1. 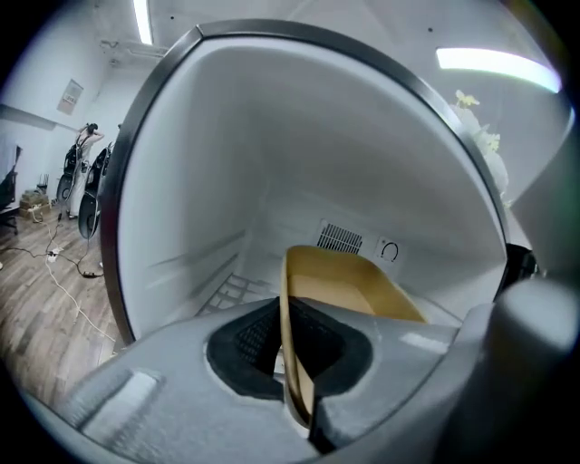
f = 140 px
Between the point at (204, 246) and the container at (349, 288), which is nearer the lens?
That's the point at (204, 246).
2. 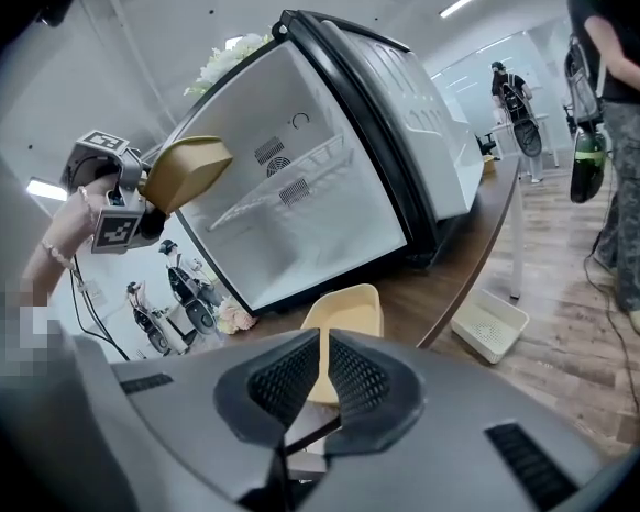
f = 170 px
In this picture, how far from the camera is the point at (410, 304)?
The point at (410, 304) sits about 8.7 inches away.
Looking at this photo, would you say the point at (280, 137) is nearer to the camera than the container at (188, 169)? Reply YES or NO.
NO
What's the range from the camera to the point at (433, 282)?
The camera is 8.9 inches from the point at (433, 282).
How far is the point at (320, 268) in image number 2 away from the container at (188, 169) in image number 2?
approx 11.7 inches
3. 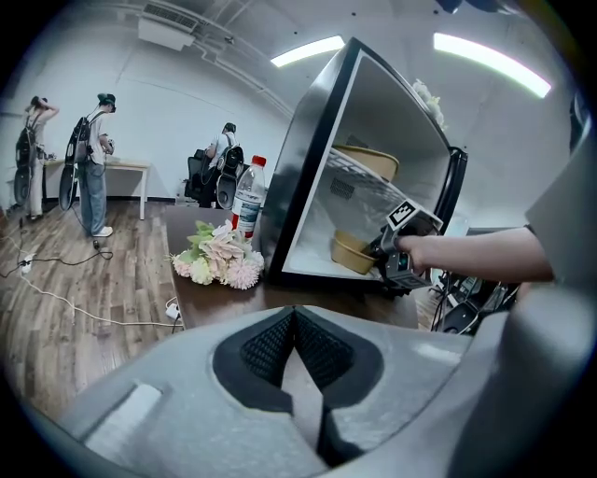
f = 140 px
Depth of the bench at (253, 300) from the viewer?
Its depth is about 8.4 inches.
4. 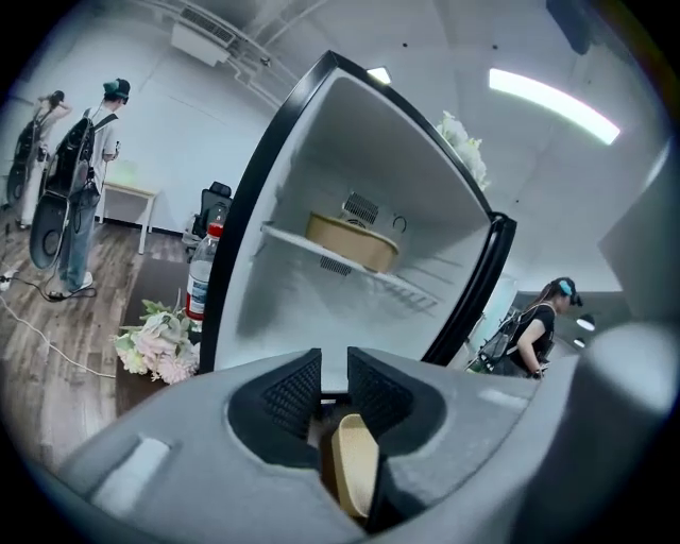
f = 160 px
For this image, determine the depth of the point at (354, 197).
Around 14.4 inches.
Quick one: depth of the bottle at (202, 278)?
It's about 9.5 inches away.
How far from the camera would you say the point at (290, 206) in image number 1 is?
Around 9.6 inches.
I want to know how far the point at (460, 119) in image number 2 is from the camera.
11.0 inches or so.
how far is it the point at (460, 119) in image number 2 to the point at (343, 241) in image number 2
Just about 19.0 inches.
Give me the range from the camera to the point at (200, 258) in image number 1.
Roughly 4.2 inches from the viewpoint.
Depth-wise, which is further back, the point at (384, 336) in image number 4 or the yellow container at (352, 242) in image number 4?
The point at (384, 336) in image number 4 is farther.
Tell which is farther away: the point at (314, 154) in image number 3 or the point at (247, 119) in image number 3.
The point at (247, 119) in image number 3, by depth.
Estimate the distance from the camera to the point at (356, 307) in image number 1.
It's about 5.5 inches away.
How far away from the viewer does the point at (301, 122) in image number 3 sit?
9.8 inches from the camera.
